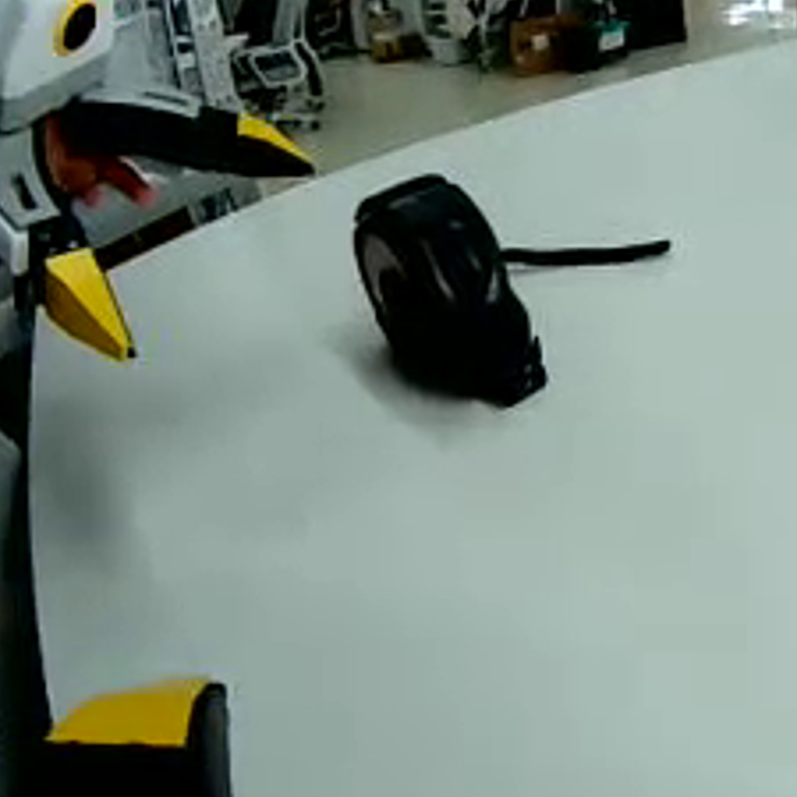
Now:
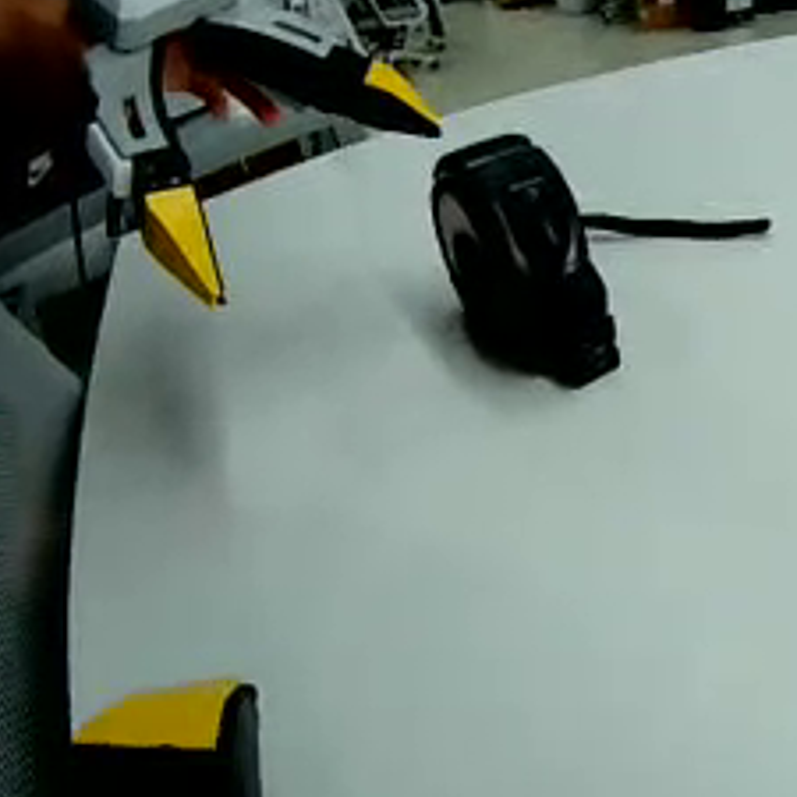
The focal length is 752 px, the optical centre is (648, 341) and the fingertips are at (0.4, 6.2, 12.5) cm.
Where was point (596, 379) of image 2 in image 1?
[525, 400]
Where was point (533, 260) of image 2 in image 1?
[458, 290]
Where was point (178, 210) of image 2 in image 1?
[82, 273]
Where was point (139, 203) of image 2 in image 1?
[40, 274]
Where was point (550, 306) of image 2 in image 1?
[476, 333]
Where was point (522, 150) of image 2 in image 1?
[440, 189]
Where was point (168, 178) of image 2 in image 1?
[66, 243]
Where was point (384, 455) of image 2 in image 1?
[320, 494]
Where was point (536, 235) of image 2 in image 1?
[461, 266]
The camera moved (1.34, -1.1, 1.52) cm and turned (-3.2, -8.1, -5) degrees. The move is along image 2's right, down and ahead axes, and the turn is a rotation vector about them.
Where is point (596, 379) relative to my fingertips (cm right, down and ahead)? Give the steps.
Match in image 1: (525, 400)
Lens distortion: small
With the camera's turn undone = (525, 400) rotated by (3.2, 8.1, 5) degrees = (630, 351)
Shift in x = 630 − 596 = 34 px
Pixels from centre = 630 − 648 = -18 px
Depth = (focal length × move right − pixels from centre × move ahead) ÷ shift = (752 × 1.34 − (-18) × 1.52) ÷ 34 = (1007.68 − (-27.36)) ÷ 34 = 1035.04 ÷ 34 = 30.4 cm
Right of the camera = (x − centre x) × depth ÷ focal length = (596 − 648) × 30.4 ÷ 752 = -2.1 cm
Down from the camera = (y − centre y) × depth ÷ focal length = (379 − 341) × 30.4 ÷ 752 = 1.5 cm
Offset = (right, down, depth) − fingertips = (-2.1, 1.5, 30.4) − (0.4, 6.2, 12.5) = (-2.5, -4.7, 17.9) cm
Between the fingers? no
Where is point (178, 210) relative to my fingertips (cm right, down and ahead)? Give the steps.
Match in image 1: (82, 273)
Lens distortion: too large to triangulate
Estimated depth ≈ 24.7 cm
Right of the camera ≈ -18.1 cm
Down from the camera ≈ -5.1 cm
Offset = (right, down, depth) − fingertips = (-18.1, -5.1, 24.7) − (0.4, 6.2, 12.5) = (-18.5, -11.3, 12.2) cm
Between the fingers? no
